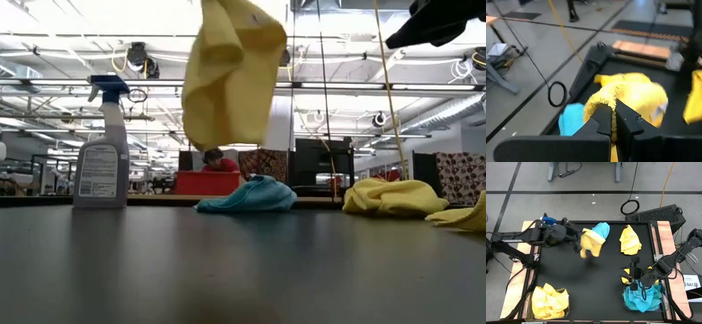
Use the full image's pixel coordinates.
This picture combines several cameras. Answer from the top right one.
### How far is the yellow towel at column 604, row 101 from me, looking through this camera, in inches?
3.7 in or so.

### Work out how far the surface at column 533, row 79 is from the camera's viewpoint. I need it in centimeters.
Roughly 212.6 cm from the viewpoint.

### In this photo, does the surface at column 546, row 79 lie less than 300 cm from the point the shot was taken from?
yes

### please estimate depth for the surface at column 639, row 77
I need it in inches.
21.1 in.

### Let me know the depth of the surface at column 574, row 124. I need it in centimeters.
I'd estimate 46.5 cm.

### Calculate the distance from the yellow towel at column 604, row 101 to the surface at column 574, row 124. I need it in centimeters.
Around 39.7 cm, point to point.

